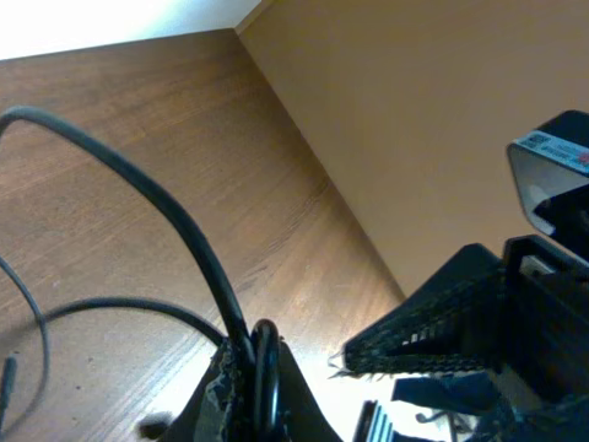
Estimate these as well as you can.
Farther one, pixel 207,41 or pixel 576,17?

pixel 207,41

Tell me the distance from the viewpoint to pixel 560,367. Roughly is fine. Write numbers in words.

one hundred sixty-three millimetres

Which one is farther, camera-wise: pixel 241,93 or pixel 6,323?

pixel 241,93

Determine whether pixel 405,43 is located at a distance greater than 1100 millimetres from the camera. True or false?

false

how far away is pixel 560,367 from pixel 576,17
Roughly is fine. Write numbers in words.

six hundred ninety-five millimetres

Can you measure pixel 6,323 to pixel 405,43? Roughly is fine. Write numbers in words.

seven hundred fifty-six millimetres

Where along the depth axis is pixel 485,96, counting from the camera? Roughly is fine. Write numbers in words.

seven hundred forty-five millimetres

